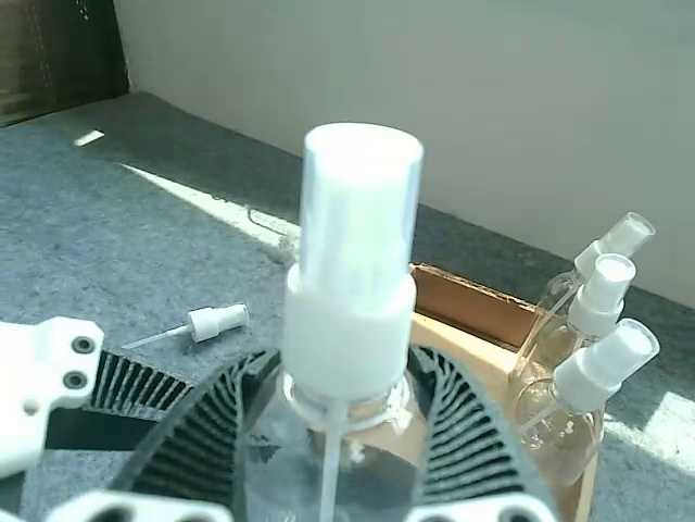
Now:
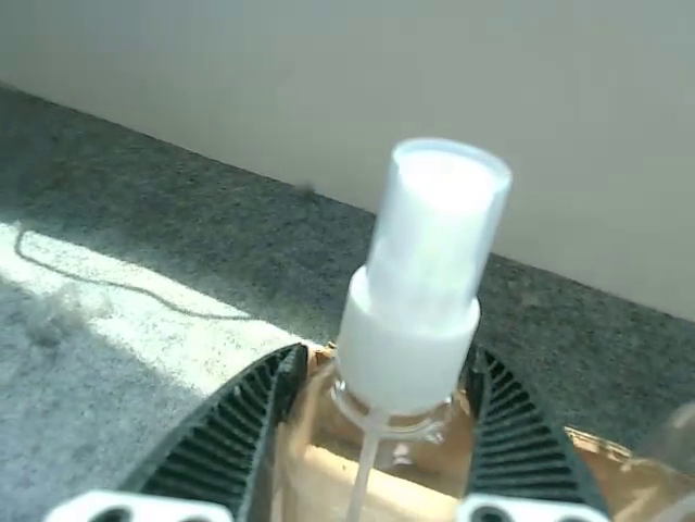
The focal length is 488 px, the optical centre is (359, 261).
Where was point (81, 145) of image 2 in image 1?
[266, 162]
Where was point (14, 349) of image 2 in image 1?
[264, 263]
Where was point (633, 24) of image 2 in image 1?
[587, 117]
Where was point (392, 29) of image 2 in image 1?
[460, 110]
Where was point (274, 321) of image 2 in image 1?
hidden
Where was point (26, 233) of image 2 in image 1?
[251, 210]
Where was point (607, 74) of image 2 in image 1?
[574, 141]
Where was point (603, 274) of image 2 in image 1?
[576, 253]
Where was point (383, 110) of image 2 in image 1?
[452, 152]
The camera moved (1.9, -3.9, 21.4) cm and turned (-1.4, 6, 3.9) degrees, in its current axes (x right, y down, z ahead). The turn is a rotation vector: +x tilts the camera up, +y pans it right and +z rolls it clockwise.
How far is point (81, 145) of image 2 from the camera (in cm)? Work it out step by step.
Same point in image 1: (266, 162)
Lens distortion: small
Corrected for the turn = (266, 162) rotated by (1.4, -6, -3.9) degrees = (204, 155)
Parallax in x = 204 - 81 = 123 px
Pixels from centre = 204 - 359 = -155 px
Depth = (focal length * move right - pixels from centre * move ahead) / parallax = (488 * 1.9 - (-155) * 21.4) / 123 = (927.2 - (-3317)) / 123 = 4244.2 / 123 = 34.5 cm
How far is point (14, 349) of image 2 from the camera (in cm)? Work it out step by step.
Same point in image 1: (264, 263)
Lens distortion: small
Corrected for the turn = (264, 263) rotated by (1.4, -6, -3.9) degrees = (210, 259)
Parallax in x = 210 - 14 = 196 px
Pixels from centre = 210 - 359 = -149 px
Depth = (focal length * move right - pixels from centre * move ahead) / parallax = (488 * 1.9 - (-149) * 21.4) / 196 = (927.2 - (-3188.6)) / 196 = 4115.8 / 196 = 21.0 cm
